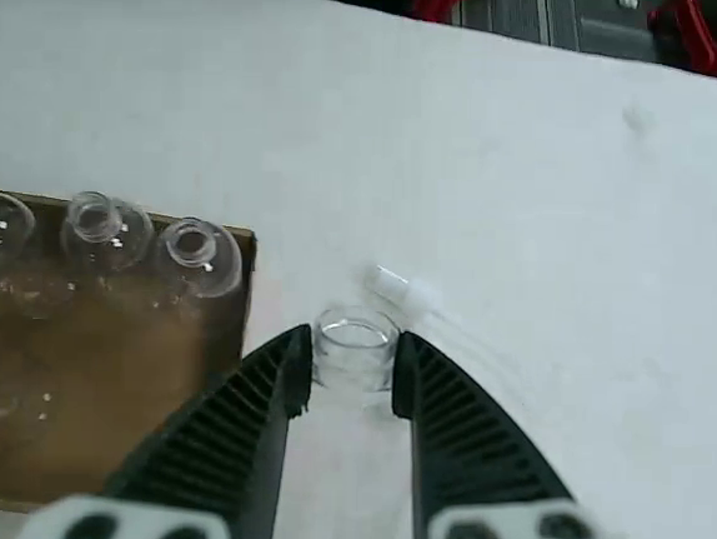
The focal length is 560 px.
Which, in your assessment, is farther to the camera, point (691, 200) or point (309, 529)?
point (691, 200)

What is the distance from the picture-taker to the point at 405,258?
39.6cm

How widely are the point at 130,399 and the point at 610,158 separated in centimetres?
39.4

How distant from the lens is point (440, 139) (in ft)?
1.44

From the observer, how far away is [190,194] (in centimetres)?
39.2

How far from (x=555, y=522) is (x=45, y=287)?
0.34 metres

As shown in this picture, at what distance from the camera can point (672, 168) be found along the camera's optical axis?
0.46m

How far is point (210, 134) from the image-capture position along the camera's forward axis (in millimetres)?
413

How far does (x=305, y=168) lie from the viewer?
1.355 ft

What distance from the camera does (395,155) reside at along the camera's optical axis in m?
0.43

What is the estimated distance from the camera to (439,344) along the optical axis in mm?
370

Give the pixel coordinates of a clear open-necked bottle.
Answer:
(357, 362)

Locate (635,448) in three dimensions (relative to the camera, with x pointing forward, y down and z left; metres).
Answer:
(0.364, 0.117, -0.181)

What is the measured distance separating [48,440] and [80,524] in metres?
0.29

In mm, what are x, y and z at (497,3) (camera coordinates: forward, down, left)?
(1504, -711, -372)

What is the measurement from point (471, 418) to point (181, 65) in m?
0.41
